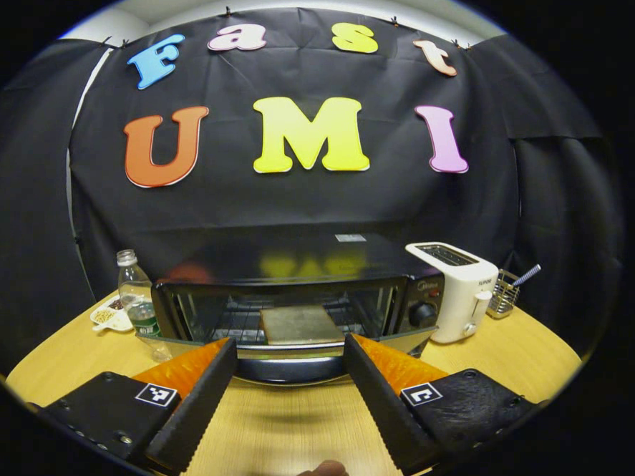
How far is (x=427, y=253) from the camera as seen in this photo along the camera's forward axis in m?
0.38

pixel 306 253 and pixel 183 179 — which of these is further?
pixel 183 179

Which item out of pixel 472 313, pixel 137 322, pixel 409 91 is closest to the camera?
pixel 137 322

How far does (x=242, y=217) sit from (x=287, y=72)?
559mm

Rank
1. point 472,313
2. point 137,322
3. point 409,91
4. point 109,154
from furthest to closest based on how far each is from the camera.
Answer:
point 409,91 → point 109,154 → point 472,313 → point 137,322

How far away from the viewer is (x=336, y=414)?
199 mm

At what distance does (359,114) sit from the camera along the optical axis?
0.59m

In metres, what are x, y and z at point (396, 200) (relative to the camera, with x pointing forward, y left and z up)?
(0.624, -0.228, 0.124)

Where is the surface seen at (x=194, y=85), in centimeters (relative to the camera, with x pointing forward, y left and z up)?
(50.0, 37.5, 57.3)

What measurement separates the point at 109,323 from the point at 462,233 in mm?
1013

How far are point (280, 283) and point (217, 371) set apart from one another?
0.11m

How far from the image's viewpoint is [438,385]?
0.07 meters

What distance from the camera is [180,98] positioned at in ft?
1.64

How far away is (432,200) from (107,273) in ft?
3.69

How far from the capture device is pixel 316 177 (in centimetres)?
59.6

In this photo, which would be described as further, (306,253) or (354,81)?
(354,81)

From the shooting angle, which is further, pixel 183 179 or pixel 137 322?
pixel 183 179

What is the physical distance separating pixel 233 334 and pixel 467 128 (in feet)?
3.17

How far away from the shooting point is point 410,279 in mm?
211

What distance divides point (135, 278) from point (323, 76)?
0.79 meters

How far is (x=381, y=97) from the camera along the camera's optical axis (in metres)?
0.60

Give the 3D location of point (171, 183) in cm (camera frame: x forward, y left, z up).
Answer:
(54.1, 41.1, 18.3)

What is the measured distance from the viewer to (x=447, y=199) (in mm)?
640
